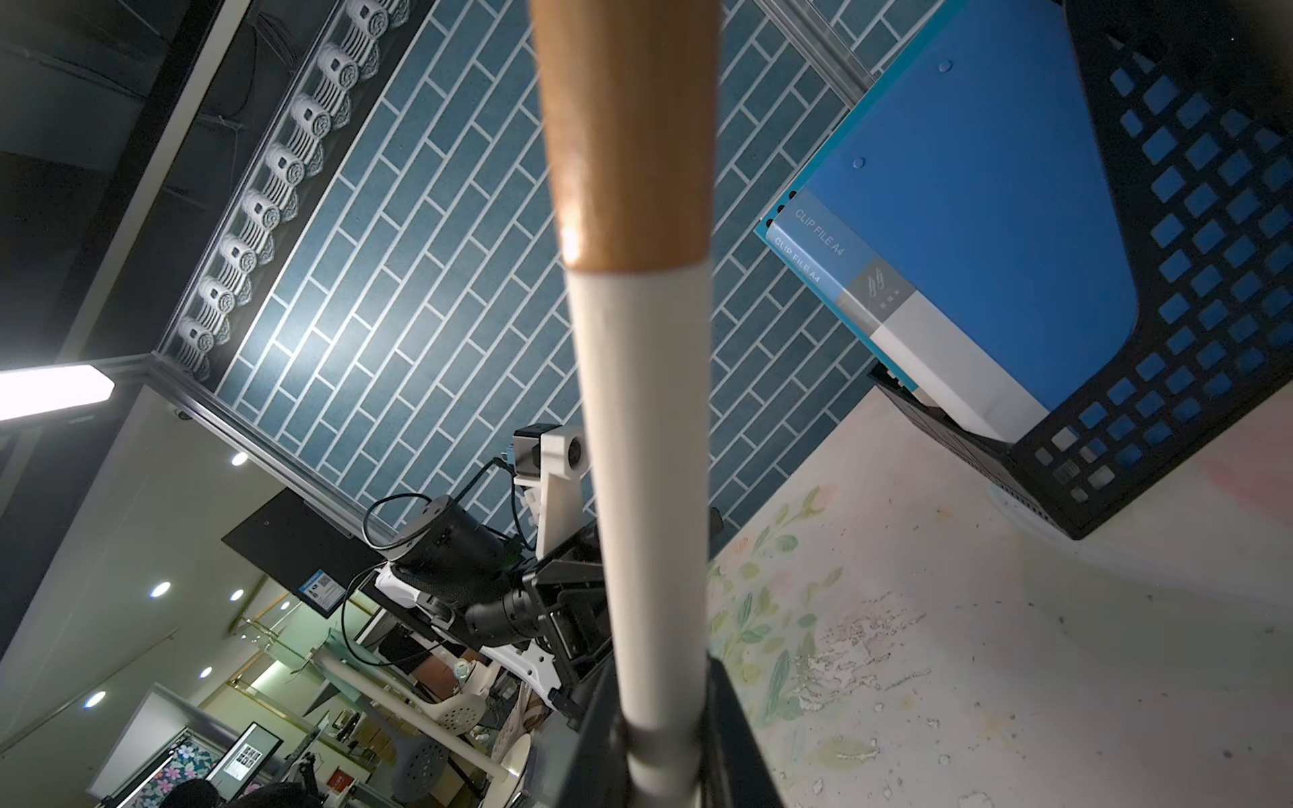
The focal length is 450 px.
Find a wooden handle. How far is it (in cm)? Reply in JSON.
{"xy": [626, 54], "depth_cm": 3.5}
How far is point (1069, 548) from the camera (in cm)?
33.3
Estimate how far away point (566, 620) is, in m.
0.262
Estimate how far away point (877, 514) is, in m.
0.517
